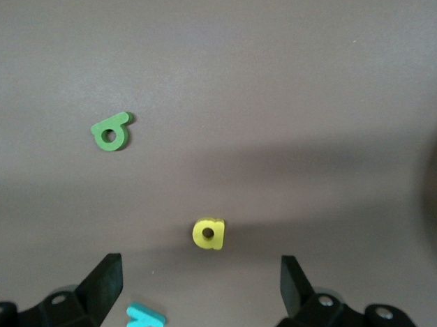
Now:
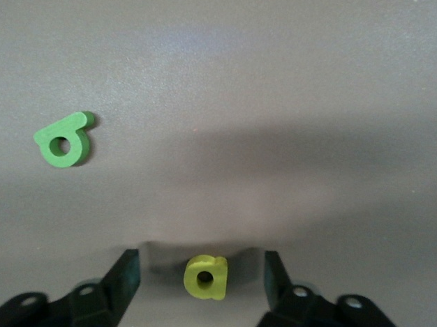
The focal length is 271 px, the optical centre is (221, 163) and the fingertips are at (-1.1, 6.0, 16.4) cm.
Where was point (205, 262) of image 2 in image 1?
[208, 221]
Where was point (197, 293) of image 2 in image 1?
[202, 244]
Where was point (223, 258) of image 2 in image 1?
[221, 219]
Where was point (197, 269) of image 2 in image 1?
[202, 226]
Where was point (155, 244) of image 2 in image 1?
[172, 208]
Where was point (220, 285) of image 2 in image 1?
[218, 238]
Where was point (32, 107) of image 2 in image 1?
[89, 108]
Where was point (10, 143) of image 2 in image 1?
[72, 133]
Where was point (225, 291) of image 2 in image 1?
[222, 243]
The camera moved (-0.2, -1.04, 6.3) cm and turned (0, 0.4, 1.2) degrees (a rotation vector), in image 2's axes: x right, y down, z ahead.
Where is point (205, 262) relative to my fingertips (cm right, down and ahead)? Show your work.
Same point in image 1: (208, 221)
Lens distortion: small
With the camera's turn undone = (208, 221) rotated by (0, -0.4, -1.2) degrees = (207, 221)
Parallax in y = 221 - 262 = -41 px
Pixels from centre = 221 - 163 = 58 px
Depth = (focal length * move down - pixels from centre * move ahead) / parallax = (271 * (-1.04) - 58 * 6.3) / (-41) = (-281.84 - 365.4) / (-41) = -647.24 / (-41) = 15.8 cm
Right of the camera = (x - centre x) * depth / focal length = (205 - 221) * 15.8 / 271 = -0.9 cm
Down from the camera = (y - centre y) * depth / focal length = (262 - 163) * 15.8 / 271 = 5.8 cm
Offset = (right, down, depth) - fingertips = (-0.9, 5.8, 15.8) - (-1.1, 6.0, 16.4) = (0.2, -0.2, -0.6) cm
Between the fingers? yes
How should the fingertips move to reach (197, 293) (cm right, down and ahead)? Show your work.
Same point in image 1: (202, 244)
Lens distortion: small
With the camera's turn undone = (202, 244) rotated by (0, -0.4, -1.2) degrees = (202, 244)
Parallax in y = 244 - 293 = -49 px
Pixels from centre = 244 - 163 = 81 px
Depth = (focal length * move down - pixels from centre * move ahead) / parallax = (271 * (-1.04) - 81 * 6.3) / (-49) = (-281.84 - 510.3) / (-49) = -792.14 / (-49) = 16.2 cm
Right of the camera = (x - centre x) * depth / focal length = (197 - 221) * 16.2 / 271 = -1.4 cm
Down from the camera = (y - centre y) * depth / focal length = (293 - 163) * 16.2 / 271 = 7.8 cm
Offset = (right, down, depth) - fingertips = (-1.4, 7.8, 16.2) - (-1.1, 6.0, 16.4) = (-0.3, 1.8, -0.2) cm
Between the fingers? no
